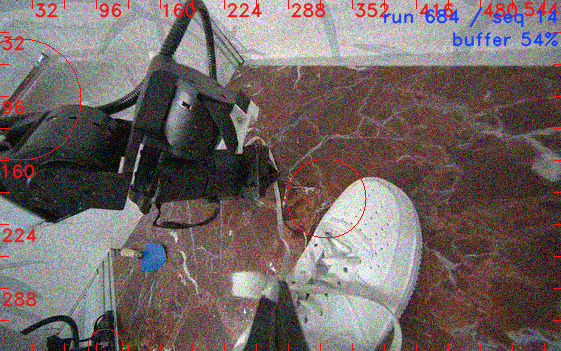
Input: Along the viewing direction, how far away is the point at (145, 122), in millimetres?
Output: Roughly 155 millimeters
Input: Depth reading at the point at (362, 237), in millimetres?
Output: Roughly 181 millimeters
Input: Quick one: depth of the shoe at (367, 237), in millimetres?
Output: Roughly 181 millimeters
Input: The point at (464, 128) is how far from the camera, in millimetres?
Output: Roughly 222 millimeters
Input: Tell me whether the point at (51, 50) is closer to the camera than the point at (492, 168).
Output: Nope
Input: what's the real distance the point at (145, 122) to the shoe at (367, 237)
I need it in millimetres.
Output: Roughly 209 millimeters
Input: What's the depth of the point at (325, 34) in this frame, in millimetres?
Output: Roughly 393 millimeters
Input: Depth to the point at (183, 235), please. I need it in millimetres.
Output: Roughly 451 millimeters
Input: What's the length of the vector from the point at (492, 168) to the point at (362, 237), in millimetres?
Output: Roughly 150 millimeters
